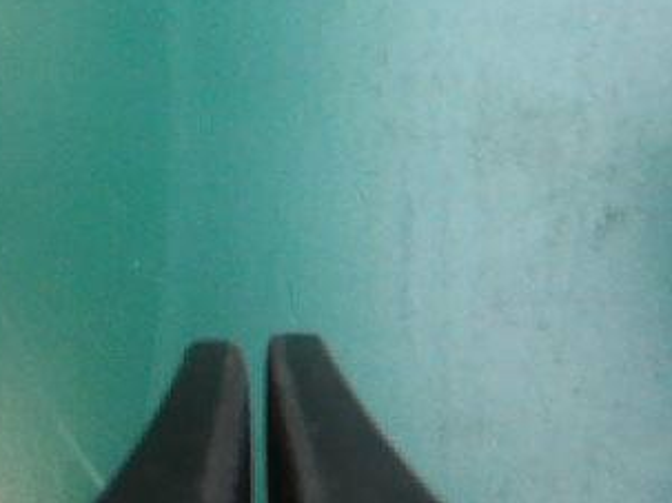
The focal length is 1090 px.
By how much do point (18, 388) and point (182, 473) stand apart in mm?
221

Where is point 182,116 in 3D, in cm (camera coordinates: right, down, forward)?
(-4.3, -3.8, 30.8)

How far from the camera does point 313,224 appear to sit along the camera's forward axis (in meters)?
0.30

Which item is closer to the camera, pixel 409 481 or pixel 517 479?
pixel 409 481

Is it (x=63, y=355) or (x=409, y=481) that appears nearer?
(x=409, y=481)

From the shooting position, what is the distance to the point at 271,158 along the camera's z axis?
307 millimetres

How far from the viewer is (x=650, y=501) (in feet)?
0.97

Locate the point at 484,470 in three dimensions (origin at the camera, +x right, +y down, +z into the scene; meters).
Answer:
(0.038, 0.056, 0.297)

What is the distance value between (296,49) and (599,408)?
0.13m

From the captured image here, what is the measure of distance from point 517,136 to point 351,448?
22.6cm

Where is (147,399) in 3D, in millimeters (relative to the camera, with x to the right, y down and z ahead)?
(-51, 40, 298)

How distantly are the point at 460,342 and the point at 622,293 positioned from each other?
0.04m

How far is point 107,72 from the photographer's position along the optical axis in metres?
0.31

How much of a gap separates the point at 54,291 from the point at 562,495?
144mm

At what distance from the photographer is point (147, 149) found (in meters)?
0.31

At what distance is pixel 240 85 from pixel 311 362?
0.683 ft

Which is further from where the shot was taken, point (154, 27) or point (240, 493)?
point (154, 27)

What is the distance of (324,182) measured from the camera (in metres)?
0.31

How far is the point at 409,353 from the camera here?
300 millimetres

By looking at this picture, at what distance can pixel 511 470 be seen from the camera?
0.973ft

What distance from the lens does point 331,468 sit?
9.0cm
